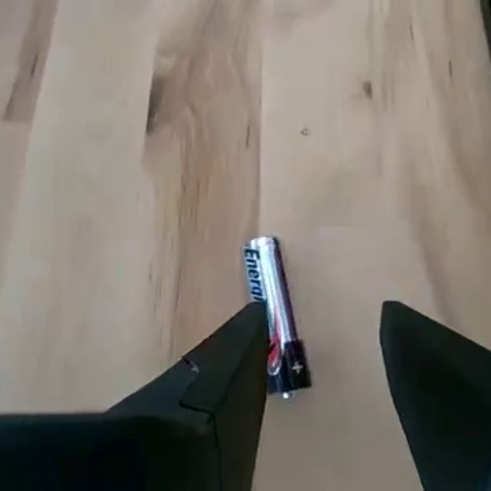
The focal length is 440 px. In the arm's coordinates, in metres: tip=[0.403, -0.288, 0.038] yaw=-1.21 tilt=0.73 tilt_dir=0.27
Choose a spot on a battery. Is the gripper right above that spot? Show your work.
Battery: at (287, 368)
Going straight down, the gripper lands at: (309, 341)
Error right in the picture: about -0.008 m
Error up in the picture: about -0.009 m
Picture right, in the arm's axes = (cos(yaw), sin(yaw)) = (cos(-1.21), sin(-1.21)) = (0.353, -0.936)
Picture up, in the arm's axes = (-sin(yaw), cos(yaw)) = (0.936, 0.353)
Move = error right * picture right + error up * picture up = -0.008 * (0.353, -0.936) + (-0.009) * (0.936, 0.353) = (-0.011, 0.004) m
New position = tip + move = (0.403, -0.288) + (-0.011, 0.004) = (0.392, -0.284) m
Distance to move = sqrt((-0.011)^2 + 0.004^2) = 0.012 m
Lined up (within 0.02 m)? 0.012 < 0.02, so yes
